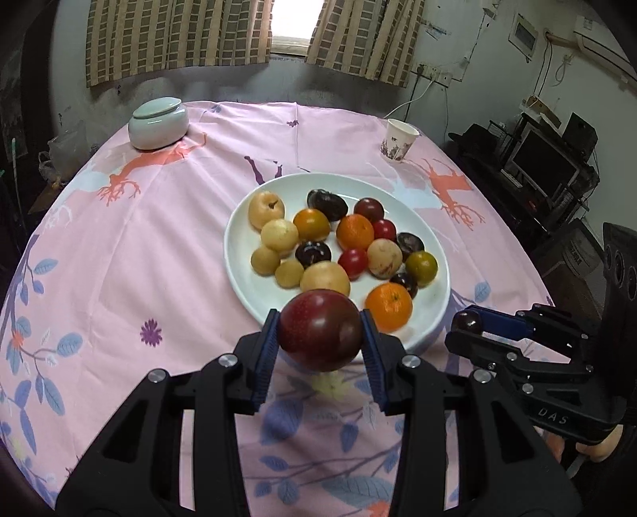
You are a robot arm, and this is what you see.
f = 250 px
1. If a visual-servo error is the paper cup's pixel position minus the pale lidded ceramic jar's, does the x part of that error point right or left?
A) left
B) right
B
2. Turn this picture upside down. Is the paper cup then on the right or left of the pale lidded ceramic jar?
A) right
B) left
B
